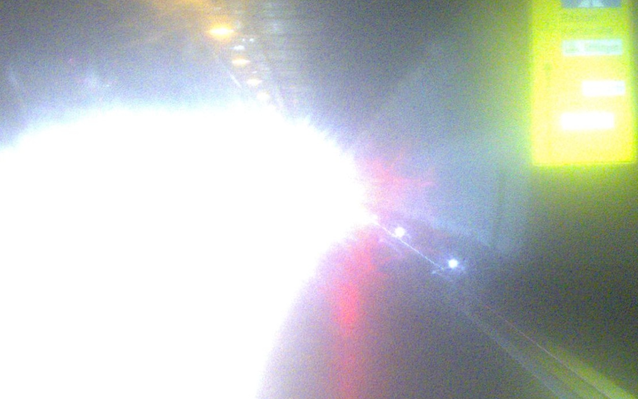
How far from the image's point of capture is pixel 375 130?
109 ft

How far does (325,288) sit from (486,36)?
5.15 m

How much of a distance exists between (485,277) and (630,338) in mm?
2599

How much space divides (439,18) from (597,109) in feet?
9.92

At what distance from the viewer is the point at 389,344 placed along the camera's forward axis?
109ft

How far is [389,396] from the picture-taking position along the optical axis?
3328 cm

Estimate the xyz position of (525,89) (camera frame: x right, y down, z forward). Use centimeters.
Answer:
(344, -183, 3320)

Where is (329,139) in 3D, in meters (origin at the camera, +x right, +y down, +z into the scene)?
(0.18, -1.00, 33.38)

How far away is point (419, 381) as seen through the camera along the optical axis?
33321 millimetres

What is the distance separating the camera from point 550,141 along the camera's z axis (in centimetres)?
3317

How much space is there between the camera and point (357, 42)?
110ft

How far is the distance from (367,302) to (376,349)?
2.80 feet

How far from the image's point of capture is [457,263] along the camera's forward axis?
3331 cm

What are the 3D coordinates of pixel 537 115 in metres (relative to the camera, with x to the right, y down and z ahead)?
(3.66, -1.40, 33.20)

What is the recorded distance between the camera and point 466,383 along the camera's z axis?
3312cm

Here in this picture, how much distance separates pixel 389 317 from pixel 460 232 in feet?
6.12

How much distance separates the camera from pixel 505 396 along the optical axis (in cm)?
3316

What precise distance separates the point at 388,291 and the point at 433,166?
2.21 metres
